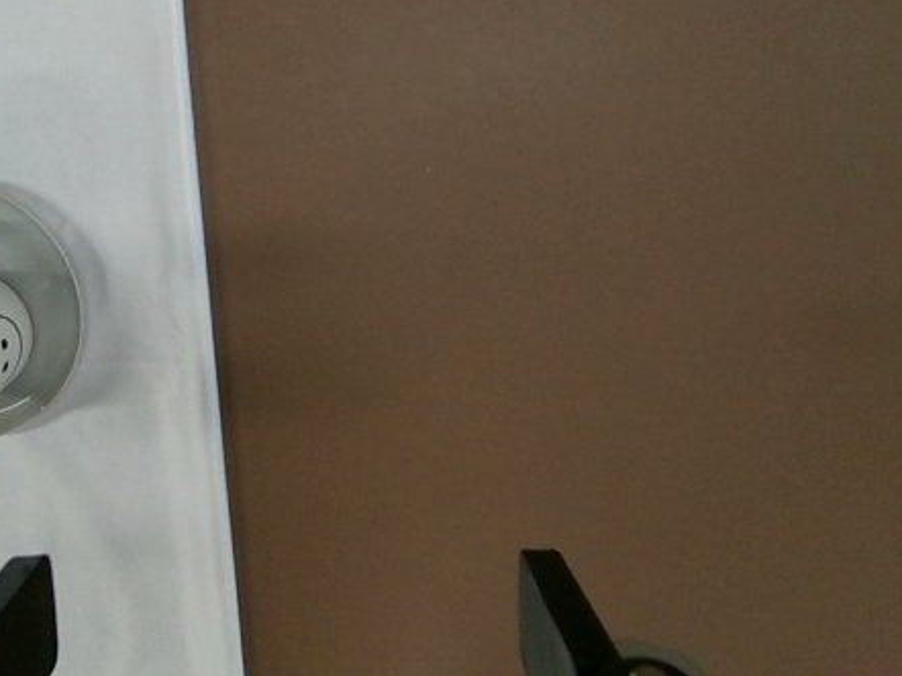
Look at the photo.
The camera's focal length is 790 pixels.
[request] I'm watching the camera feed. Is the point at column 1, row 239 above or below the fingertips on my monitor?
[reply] above
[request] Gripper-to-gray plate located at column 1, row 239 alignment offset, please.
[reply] left by 0.219 metres, then up by 0.042 metres
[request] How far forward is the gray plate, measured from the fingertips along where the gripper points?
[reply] ~0.389 metres
